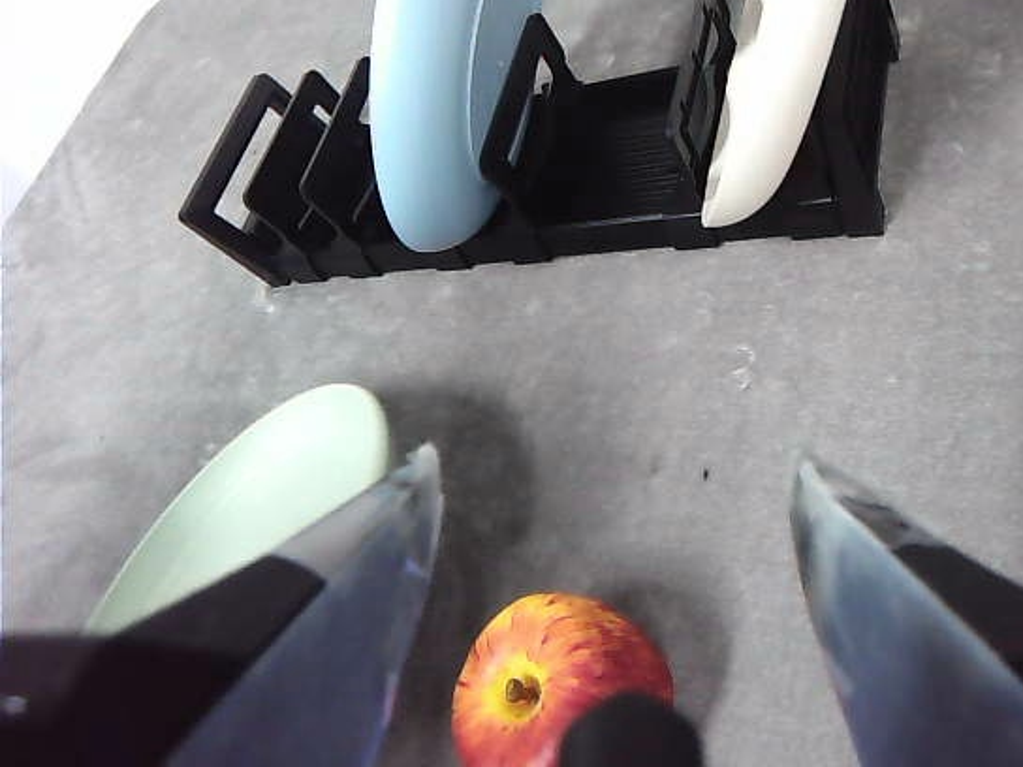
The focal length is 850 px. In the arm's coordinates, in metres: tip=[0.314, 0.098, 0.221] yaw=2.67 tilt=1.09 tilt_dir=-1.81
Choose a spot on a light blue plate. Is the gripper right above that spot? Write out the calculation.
Light blue plate: at (454, 51)
Where the gripper would land: (862, 748)
Offset right in the picture ≈ -0.094 m
Offset up in the picture ≈ 0.238 m
Picture right, in the arm's axes = (cos(yaw), sin(yaw)) = (cos(2.67), sin(2.67)) = (-0.891, 0.454)
Picture up, in the arm's axes = (-sin(yaw), cos(yaw)) = (-0.454, -0.891)
Move = offset right * picture right + offset up * picture up = -0.094 * (-0.891, 0.454) + 0.238 * (-0.454, -0.891) = (-0.024, -0.255) m
Goal = tip + move = (0.314, 0.098) + (-0.024, -0.255) = (0.290, -0.157) m
Length of the move = sqrt((-0.024)^2 + (-0.255)^2) = 0.256 m
Lined up (within 0.02 m)? 0.256 >= 0.02, so no
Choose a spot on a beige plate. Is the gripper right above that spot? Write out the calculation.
Beige plate: at (790, 32)
Where the gripper would land: (862, 748)
Offset right in the picture ≈ 0.038 m, after correcting for the viewing angle (in raw pixels, the point is left of the landing spot)
Offset up in the picture ≈ 0.171 m
Picture right, in the arm's axes = (cos(yaw), sin(yaw)) = (cos(2.67), sin(2.67)) = (-0.891, 0.454)
Picture up, in the arm's axes = (-sin(yaw), cos(yaw)) = (-0.454, -0.891)
Move = offset right * picture right + offset up * picture up = 0.038 * (-0.891, 0.454) + 0.171 * (-0.454, -0.891) = (-0.111, -0.135) m
Goal = tip + move = (0.314, 0.098) + (-0.111, -0.135) = (0.203, -0.037) m
Length of the move = sqrt((-0.111)^2 + (-0.135)^2) = 0.175 m
Lined up (within 0.02 m)? 0.175 >= 0.02, so no
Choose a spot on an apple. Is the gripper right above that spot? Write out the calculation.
Apple: at (559, 681)
Where the gripper would land: (862, 748)
Offset right in the picture ≈ -0.082 m
Offset up in the picture ≈ 0.015 m
Picture right, in the arm's axes = (cos(yaw), sin(yaw)) = (cos(2.67), sin(2.67)) = (-0.891, 0.454)
Picture up, in the arm's axes = (-sin(yaw), cos(yaw)) = (-0.454, -0.891)
Move = offset right * picture right + offset up * picture up = -0.082 * (-0.891, 0.454) + 0.015 * (-0.454, -0.891) = (0.066, -0.051) m
Goal = tip + move = (0.314, 0.098) + (0.066, -0.051) = (0.380, 0.047) m
Length of the move = sqrt(0.066^2 + (-0.051)^2) = 0.083 m
Lined up (within 0.02 m)? 0.083 >= 0.02, so no
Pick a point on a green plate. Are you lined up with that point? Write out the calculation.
Green plate: at (245, 502)
Where the gripper would land: (862, 748)
Offset right in the picture ≈ -0.281 m
Offset up in the picture ≈ 0.130 m
Picture right, in the arm's axes = (cos(yaw), sin(yaw)) = (cos(2.67), sin(2.67)) = (-0.891, 0.454)
Picture up, in the arm's axes = (-sin(yaw), cos(yaw)) = (-0.454, -0.891)
Move = offset right * picture right + offset up * picture up = -0.281 * (-0.891, 0.454) + 0.130 * (-0.454, -0.891) = (0.191, -0.243) m
Goal = tip + move = (0.314, 0.098) + (0.191, -0.243) = (0.505, -0.145) m
Length of the move = sqrt(0.191^2 + (-0.243)^2) = 0.309 m
Lined up (within 0.02 m)? 0.309 >= 0.02, so no
